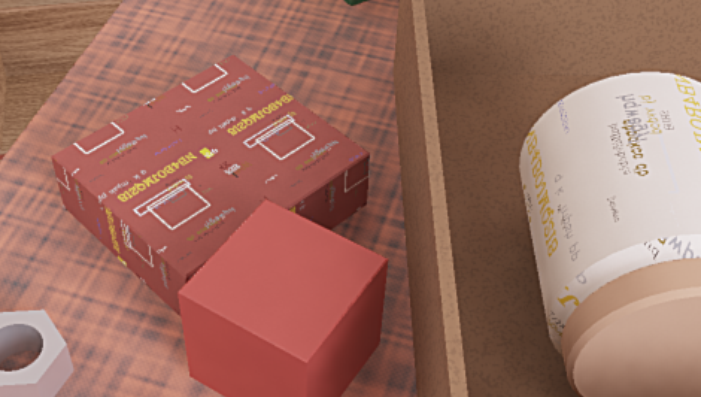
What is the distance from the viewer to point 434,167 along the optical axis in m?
0.350

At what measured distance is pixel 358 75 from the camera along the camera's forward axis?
49.8 centimetres

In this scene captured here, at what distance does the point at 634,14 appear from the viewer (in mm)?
474

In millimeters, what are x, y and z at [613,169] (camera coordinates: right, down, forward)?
(88, -10, 347)

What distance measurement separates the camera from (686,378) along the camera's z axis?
34.3 centimetres

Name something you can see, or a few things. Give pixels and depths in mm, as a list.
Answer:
- nut (8,342): 374 mm
- cube (284,318): 333 mm
- box (206,172): 405 mm

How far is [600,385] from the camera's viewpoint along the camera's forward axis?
0.345 metres

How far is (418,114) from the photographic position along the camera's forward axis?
0.384 m

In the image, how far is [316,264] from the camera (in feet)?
1.145

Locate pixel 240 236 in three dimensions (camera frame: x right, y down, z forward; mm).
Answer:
(-38, 13, 356)

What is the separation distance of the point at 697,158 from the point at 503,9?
0.501 ft

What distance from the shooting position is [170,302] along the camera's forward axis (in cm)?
39.3
